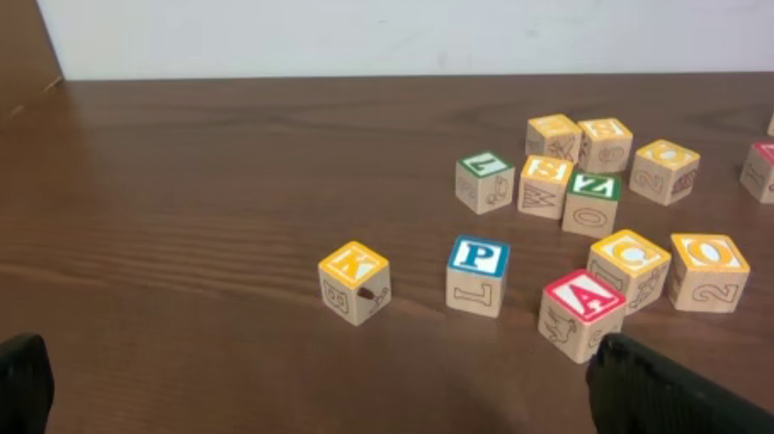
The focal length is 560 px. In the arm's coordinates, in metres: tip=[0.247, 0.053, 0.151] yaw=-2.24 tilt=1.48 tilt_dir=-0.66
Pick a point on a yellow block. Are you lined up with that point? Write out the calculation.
Yellow block: at (352, 281)
Spot straight below the gripper: below the image
Error right in the image ≈ 0.007 m
Error up in the image ≈ 0.162 m
Image right, in the arm's axes = (cos(yaw), sin(yaw)) = (cos(-2.24), sin(-2.24)) = (-0.620, -0.784)
Image up, in the arm's axes = (-sin(yaw), cos(yaw)) = (0.784, -0.620)
Move = error right × image right + error up × image up = 0.007 × (-0.620, -0.784) + 0.162 × (0.784, -0.620) = (0.123, -0.106) m
New position = tip + move = (0.247, 0.053) + (0.123, -0.106) = (0.370, -0.053) m
Length of the move = √(0.123² + (-0.106)²) = 0.162 m
Lined up (within 0.02 m)? 0.162 ≥ 0.02, so no
